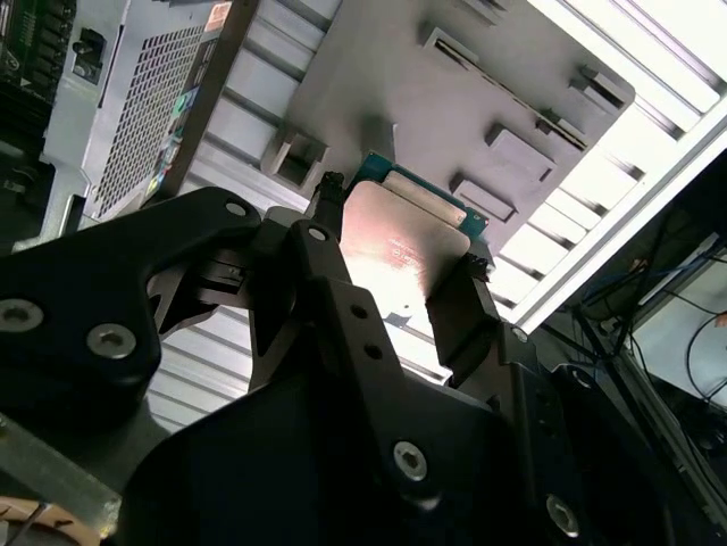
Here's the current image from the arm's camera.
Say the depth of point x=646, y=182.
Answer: 374 mm
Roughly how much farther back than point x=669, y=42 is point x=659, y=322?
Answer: 1016 mm
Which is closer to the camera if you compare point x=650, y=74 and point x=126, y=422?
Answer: point x=126, y=422
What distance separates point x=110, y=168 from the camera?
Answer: 237 mm
